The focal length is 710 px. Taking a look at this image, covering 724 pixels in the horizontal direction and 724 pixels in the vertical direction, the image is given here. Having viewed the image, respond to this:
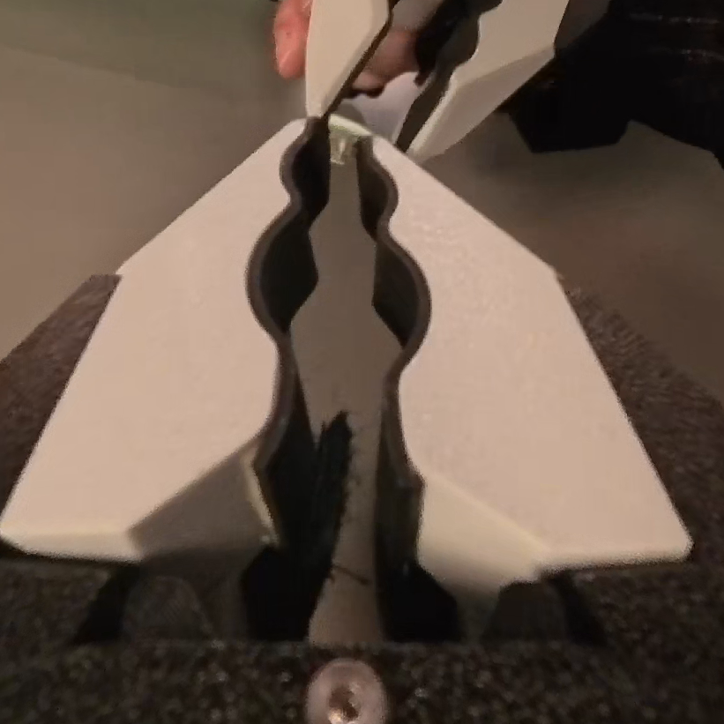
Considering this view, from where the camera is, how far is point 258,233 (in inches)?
3.98

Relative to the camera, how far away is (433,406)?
0.08 metres

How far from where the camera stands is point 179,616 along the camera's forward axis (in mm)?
63

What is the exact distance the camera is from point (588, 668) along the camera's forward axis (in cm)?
5.8

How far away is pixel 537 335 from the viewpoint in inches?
3.48

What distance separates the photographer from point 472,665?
0.06 meters

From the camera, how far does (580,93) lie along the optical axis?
1.040 feet

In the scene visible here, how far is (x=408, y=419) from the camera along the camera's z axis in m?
0.08
